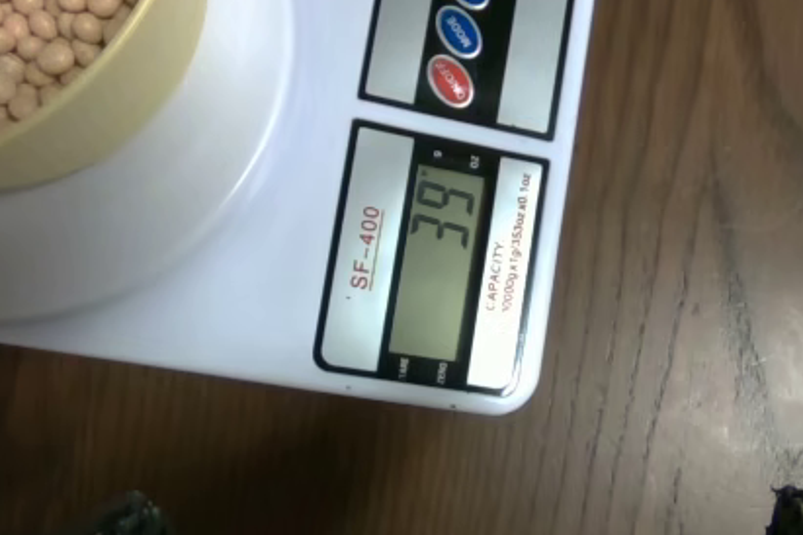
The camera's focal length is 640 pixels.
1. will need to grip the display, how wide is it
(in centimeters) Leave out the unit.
1.9
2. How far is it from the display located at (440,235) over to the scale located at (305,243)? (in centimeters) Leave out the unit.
3.6
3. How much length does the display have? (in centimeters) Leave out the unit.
5.1
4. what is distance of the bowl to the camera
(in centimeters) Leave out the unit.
11.8
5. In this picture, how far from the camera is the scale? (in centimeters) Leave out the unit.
16.7
